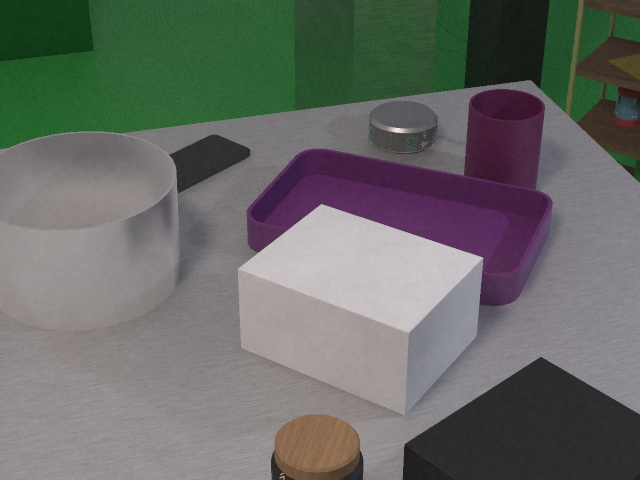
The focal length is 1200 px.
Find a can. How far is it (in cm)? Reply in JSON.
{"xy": [403, 127], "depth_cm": 145.3}
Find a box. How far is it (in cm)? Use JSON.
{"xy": [360, 306], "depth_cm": 104.0}
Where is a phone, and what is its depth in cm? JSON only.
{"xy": [206, 159], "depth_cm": 144.0}
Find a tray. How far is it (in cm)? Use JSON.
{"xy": [414, 209], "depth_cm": 135.1}
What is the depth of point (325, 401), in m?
1.074
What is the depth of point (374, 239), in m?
1.132
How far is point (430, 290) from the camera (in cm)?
106.1
